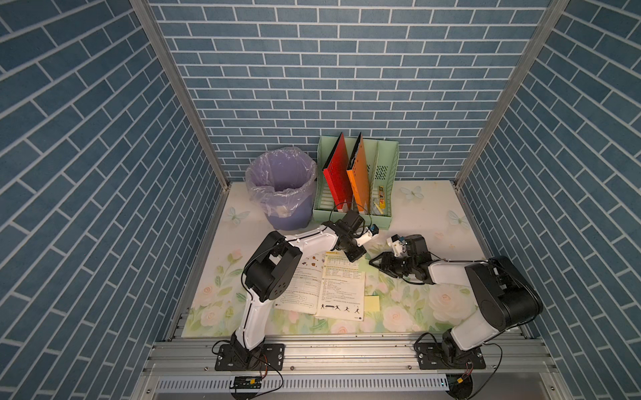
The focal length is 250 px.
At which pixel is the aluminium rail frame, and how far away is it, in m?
(340, 365), 0.741 m
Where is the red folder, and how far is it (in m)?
(337, 172), 0.873 m
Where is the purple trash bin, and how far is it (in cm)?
(281, 182), 104.0 cm
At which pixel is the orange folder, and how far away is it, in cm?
(357, 168), 87.9 cm
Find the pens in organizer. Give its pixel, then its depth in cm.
(382, 205), 112.9 cm
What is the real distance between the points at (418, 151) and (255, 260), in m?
0.89
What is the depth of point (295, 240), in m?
0.57
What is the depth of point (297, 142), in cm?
108.5
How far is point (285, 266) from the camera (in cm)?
52.2
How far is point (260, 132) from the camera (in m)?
1.05
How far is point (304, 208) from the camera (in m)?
0.88
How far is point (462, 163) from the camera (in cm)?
119.2
